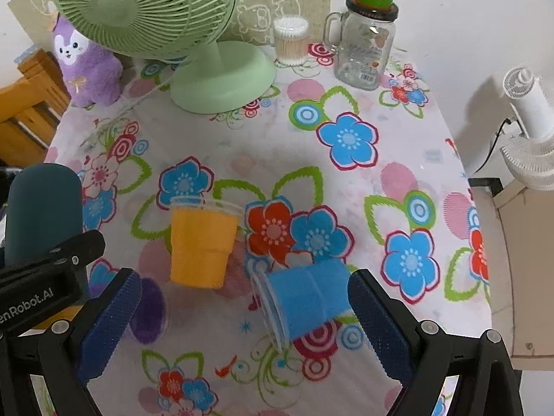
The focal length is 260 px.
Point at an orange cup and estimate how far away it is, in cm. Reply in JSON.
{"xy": [204, 226], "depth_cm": 23.2}
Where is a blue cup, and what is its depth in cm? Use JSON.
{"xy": [299, 299], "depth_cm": 19.2}
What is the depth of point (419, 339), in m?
0.060
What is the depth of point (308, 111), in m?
0.346
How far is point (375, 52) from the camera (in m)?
0.281
